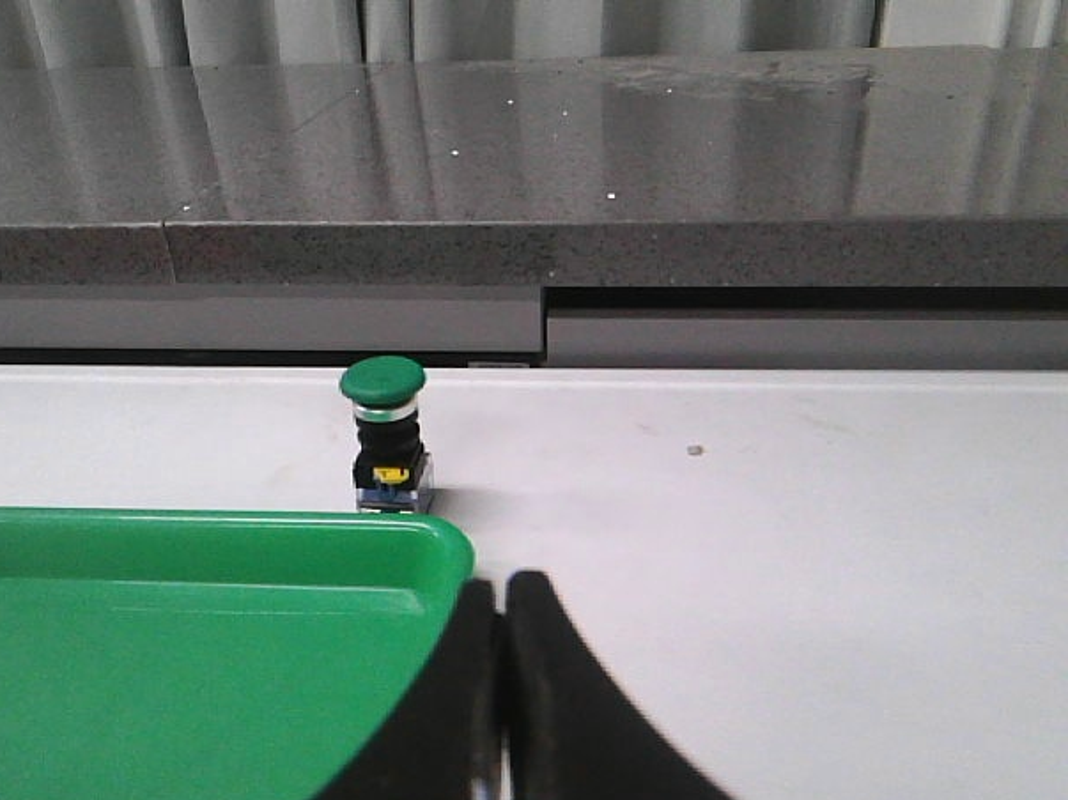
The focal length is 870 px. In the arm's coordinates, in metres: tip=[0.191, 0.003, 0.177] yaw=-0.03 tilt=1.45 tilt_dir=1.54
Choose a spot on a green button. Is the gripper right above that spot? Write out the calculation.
Green button: pixel (381, 381)
Spot straight below the gripper: below the picture
Gap right in the picture ≈ -0.057 m
Gap up in the picture ≈ 0.255 m
Picture right, in the arm's axes = (cos(yaw), sin(yaw)) = (cos(-0.03), sin(-0.03)) = (1.000, -0.030)
Picture up, in the arm's axes = (-sin(yaw), cos(yaw)) = (0.030, 1.000)
Move = gap right × picture right + gap up × picture up = -0.057 × (1.000, -0.030) + 0.255 × (0.030, 1.000) = (-0.049, 0.257) m
Goal = tip + move = (0.191, 0.003) + (-0.049, 0.257) = (0.142, 0.260) m
Length of the move = √((-0.049)² + 0.257²) = 0.262 m
Lined up (within 0.02 m)? 0.262 ≥ 0.02, so no
